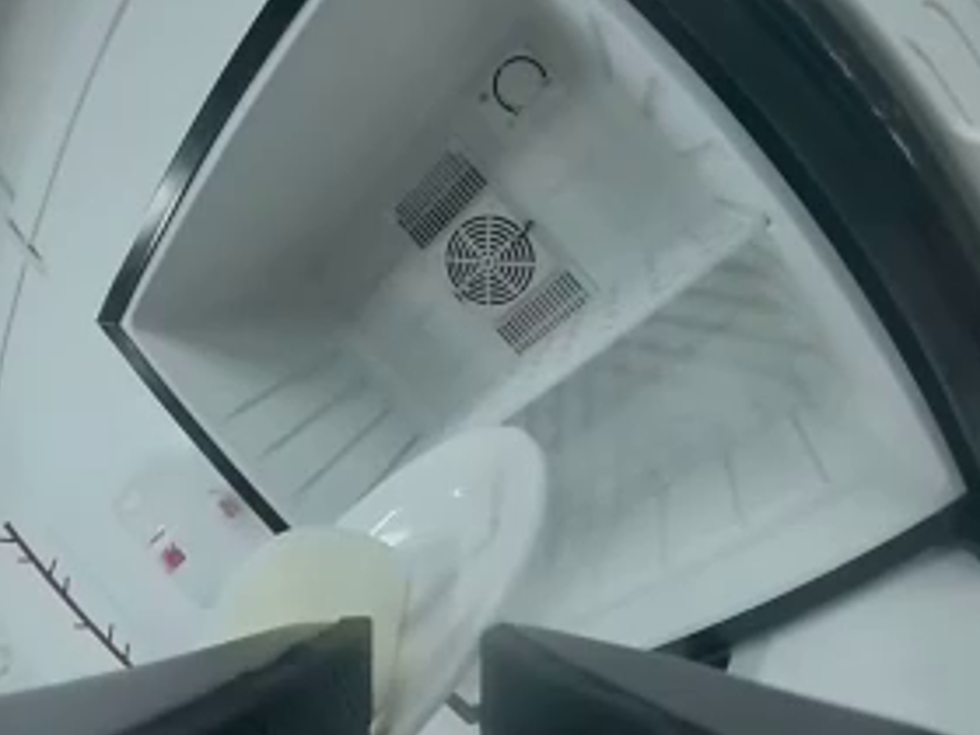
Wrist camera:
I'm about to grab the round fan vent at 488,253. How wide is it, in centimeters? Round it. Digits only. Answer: 8
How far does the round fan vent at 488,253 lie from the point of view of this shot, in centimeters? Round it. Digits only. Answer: 46
